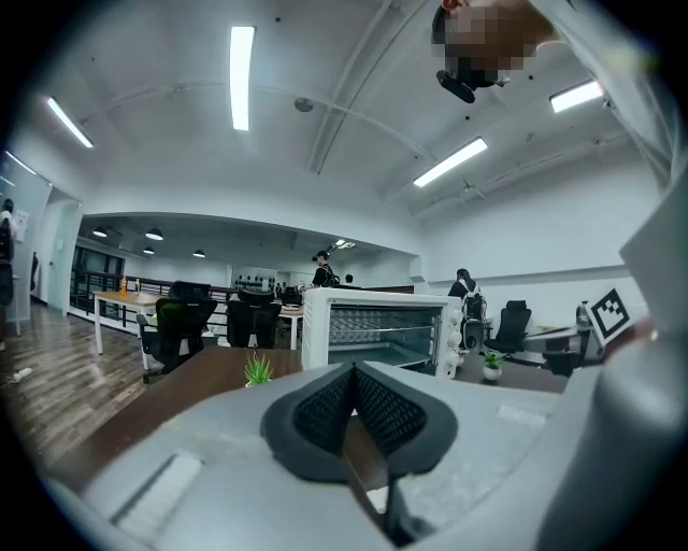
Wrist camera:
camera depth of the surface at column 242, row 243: 3836mm
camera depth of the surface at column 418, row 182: 2097mm
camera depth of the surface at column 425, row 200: 3204mm
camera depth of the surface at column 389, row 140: 2008mm
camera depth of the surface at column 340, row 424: 81mm
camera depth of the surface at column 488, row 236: 2303mm
